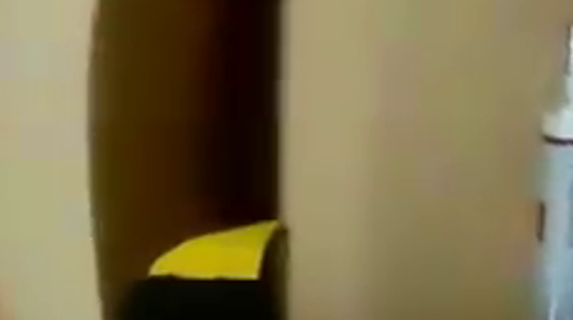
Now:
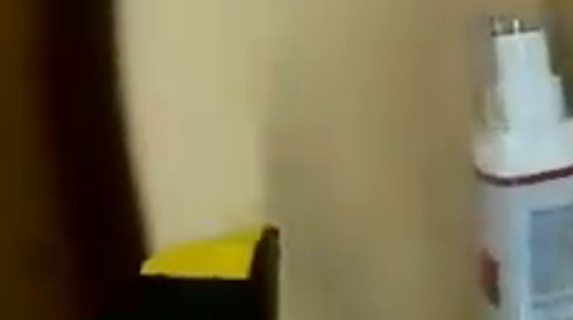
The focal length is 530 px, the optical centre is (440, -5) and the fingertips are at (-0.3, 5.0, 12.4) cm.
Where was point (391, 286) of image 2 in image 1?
[460, 217]
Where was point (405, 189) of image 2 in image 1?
[485, 143]
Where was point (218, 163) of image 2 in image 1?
[345, 110]
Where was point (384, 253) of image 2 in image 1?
[460, 191]
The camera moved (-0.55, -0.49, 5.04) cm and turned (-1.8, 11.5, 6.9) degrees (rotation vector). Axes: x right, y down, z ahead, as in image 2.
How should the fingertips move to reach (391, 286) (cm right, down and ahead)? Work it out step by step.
Same point in image 1: (460, 217)
Lens distortion: too large to triangulate
Depth by eye ≈ 13.4 cm
Right of the camera ≈ -1.4 cm
Down from the camera ≈ 8.3 cm
Offset = (right, down, depth) - fingertips = (-1.4, 8.3, 13.4) - (-0.3, 5.0, 12.4) = (-1.1, 3.3, 1.0) cm
Is that point where the fingertips would close? no
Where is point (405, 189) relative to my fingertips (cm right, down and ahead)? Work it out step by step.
Same point in image 1: (485, 143)
Lens distortion: small
Without the rotation = (485, 143) rotated by (1.8, -11.5, -6.9) degrees = (395, 125)
Disparity in y = 125 - 189 = -64 px
Pixels from centre = 125 - (-5) = 130 px
Depth = (focal length × move down - pixels from centre × move ahead) / disparity = (530 × (-0.49) - 130 × 5.04) / (-64) = (-259.7 - 655.2) / (-64) = -914.9 / (-64) = 14.3 cm
Right of the camera ≈ -1.0 cm
Down from the camera ≈ 5.5 cm
Offset = (right, down, depth) - fingertips = (-1.0, 5.5, 14.3) - (-0.3, 5.0, 12.4) = (-0.7, 0.5, 1.9) cm
Is that point where the fingertips would close? no
